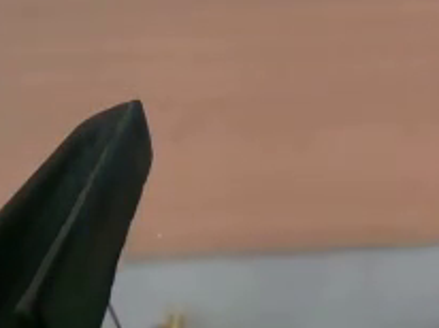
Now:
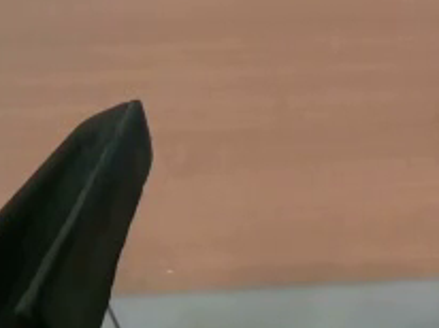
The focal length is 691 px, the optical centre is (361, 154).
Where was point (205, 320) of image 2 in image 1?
[198, 291]
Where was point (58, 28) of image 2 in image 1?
[50, 1]
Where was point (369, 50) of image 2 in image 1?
[369, 20]
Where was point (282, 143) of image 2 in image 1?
[278, 111]
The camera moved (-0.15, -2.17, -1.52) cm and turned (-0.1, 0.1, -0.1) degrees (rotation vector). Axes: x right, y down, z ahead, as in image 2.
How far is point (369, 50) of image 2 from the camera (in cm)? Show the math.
Same point in image 1: (369, 20)
Lens distortion: small
With the camera's turn undone = (369, 20) rotated by (0.1, -0.1, 0.1) degrees = (368, 19)
Shift in y = 19 − 50 = -31 px
Pixels from centre = 19 − 154 = -135 px
Depth = (focal length × move down − pixels from centre × move ahead) ÷ shift = (691 × (-2.17) − (-135) × (-1.52)) ÷ (-31) = (-1499.47 − 205.2) ÷ (-31) = -1704.67 ÷ (-31) = 55.0 cm
